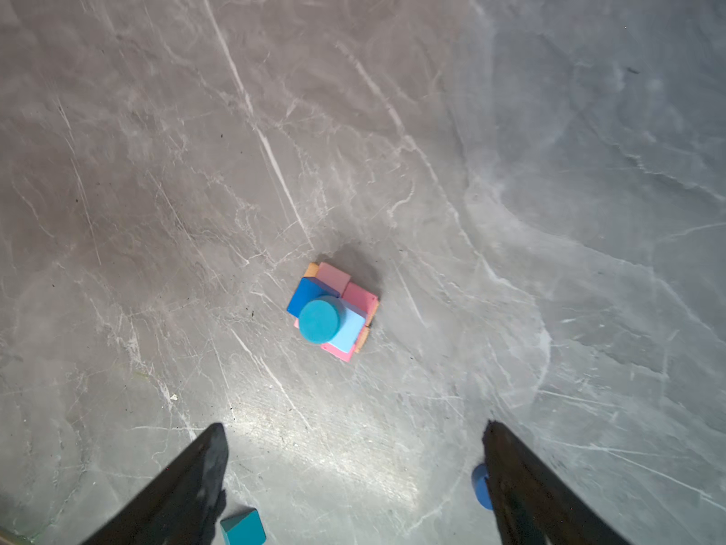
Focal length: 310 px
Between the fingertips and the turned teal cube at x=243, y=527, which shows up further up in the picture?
The fingertips
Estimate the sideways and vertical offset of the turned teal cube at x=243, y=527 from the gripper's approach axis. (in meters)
Left 0.106 m / down 0.256 m
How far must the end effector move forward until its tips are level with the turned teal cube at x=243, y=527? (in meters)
About 0.096 m
